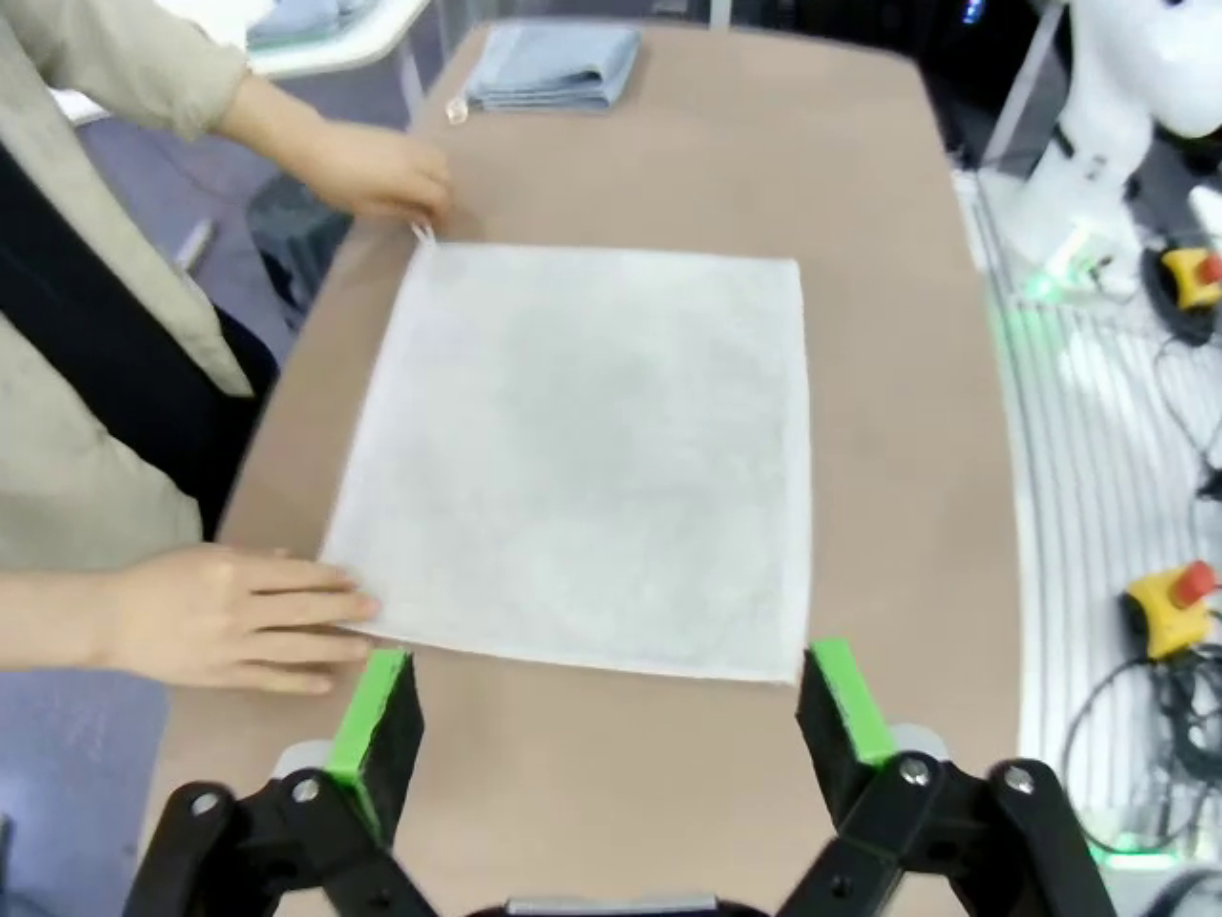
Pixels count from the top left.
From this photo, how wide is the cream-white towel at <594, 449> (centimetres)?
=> Approximately 34.3 cm.
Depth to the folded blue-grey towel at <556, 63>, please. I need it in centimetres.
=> Approximately 69.8 cm.
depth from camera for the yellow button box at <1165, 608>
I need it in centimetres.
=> I'd say 49.8 cm.
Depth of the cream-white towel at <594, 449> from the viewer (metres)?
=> 0.498 m or so.
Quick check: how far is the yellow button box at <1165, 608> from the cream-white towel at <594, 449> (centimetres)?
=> About 55.8 cm apart.
